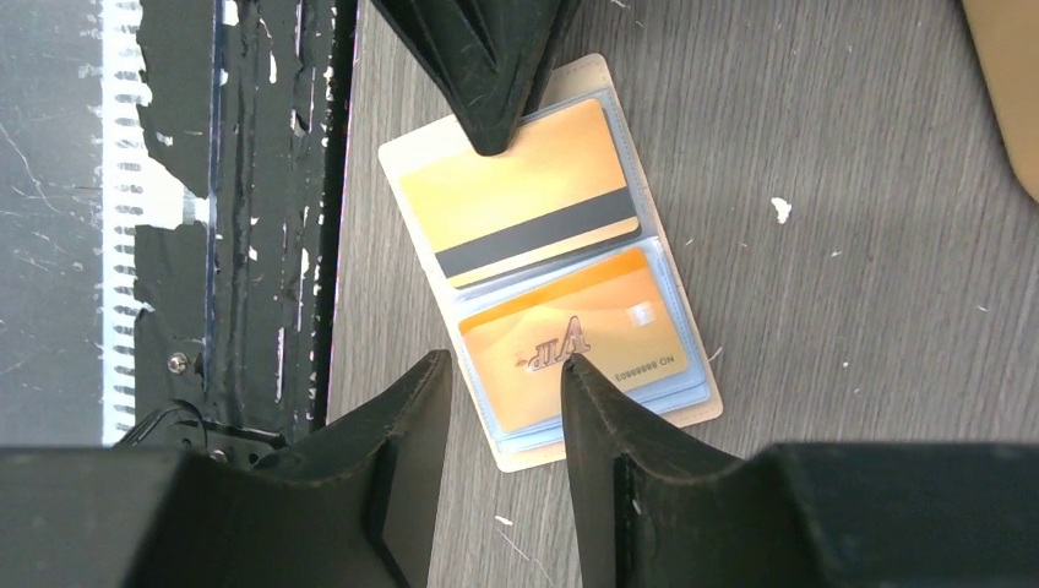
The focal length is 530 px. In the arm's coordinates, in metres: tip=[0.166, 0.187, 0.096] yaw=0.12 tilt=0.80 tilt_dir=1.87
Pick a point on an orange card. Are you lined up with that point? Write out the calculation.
Orange card: at (593, 315)
Spot straight below the gripper: (536, 326)
Error right in the picture ≈ 0.024 m
Error up in the picture ≈ 0.005 m
Picture right, in the arm's axes = (cos(yaw), sin(yaw)) = (cos(0.12), sin(0.12)) = (0.993, 0.120)
Picture up, in the arm's axes = (-sin(yaw), cos(yaw)) = (-0.120, 0.993)
Move = error right × picture right + error up × picture up = 0.024 × (0.993, 0.120) + 0.005 × (-0.120, 0.993) = (0.023, 0.008) m
Target = tip + move = (0.166, 0.187) + (0.023, 0.008) = (0.189, 0.195) m
Length of the move = √(0.023² + 0.008²) = 0.024 m
Lined up (within 0.02 m)? 0.024 ≥ 0.02, so no
